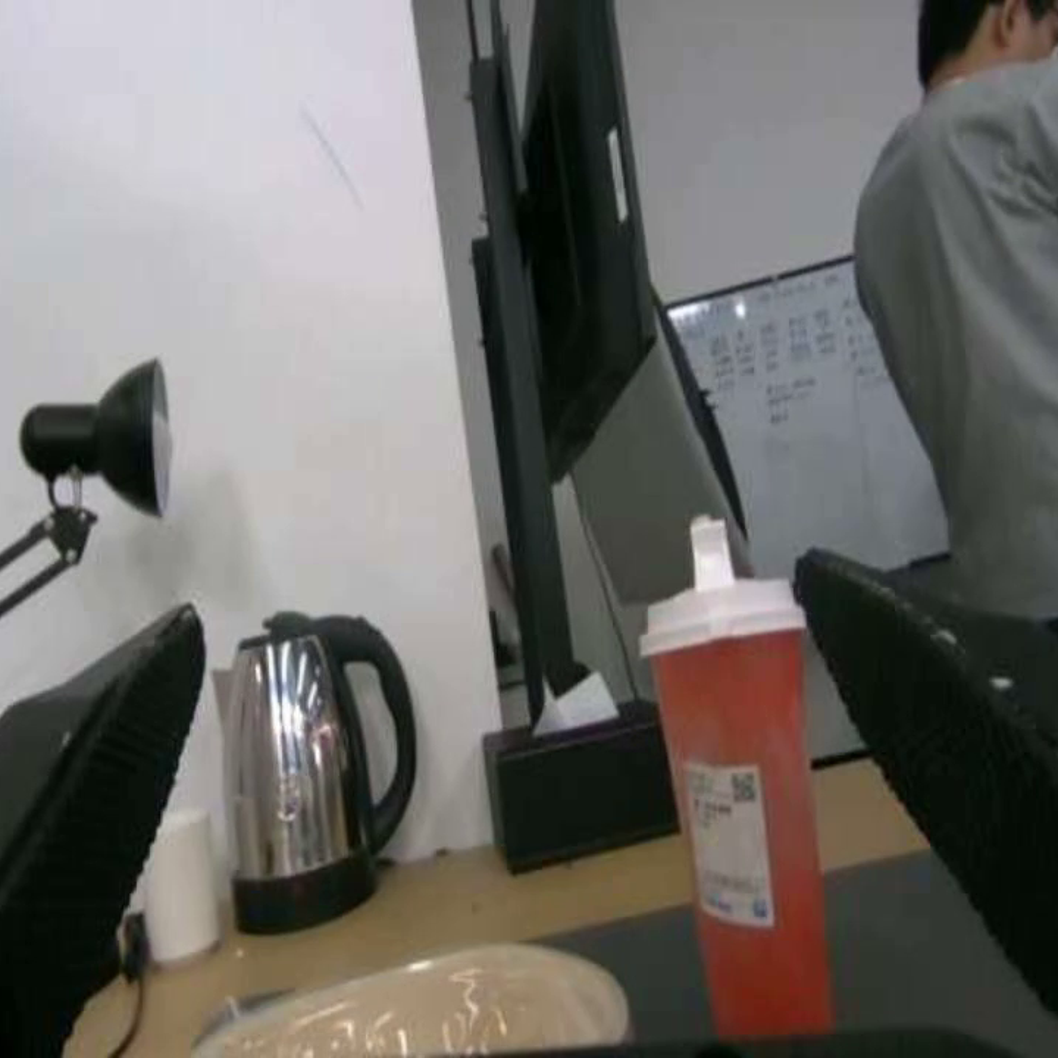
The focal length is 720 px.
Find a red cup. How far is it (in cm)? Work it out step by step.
Position in the image: (723, 644)
Endpoints: (674, 782), (808, 773)
Size in pixels = sqrt((808 - 674)**2 + (782 - 773)**2) = 134 px
Real size ~ 6.4 cm
Distance from the camera = focal length * real size / size in pixels = 720 * 6.4 / 134 = 34.4 cm
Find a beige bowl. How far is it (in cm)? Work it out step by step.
Position in the image: (512, 997)
Endpoints: (250, 1014), (621, 991)
Size in pixels = sqrt((621 - 250)**2 + (1014 - 991)**2) = 372 px
Real size ~ 19.1 cm
Distance from the camera = focal length * real size / size in pixels = 720 * 19.1 / 372 = 37.0 cm
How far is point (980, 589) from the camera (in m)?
1.20
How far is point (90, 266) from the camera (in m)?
0.92
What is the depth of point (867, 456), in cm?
280.9
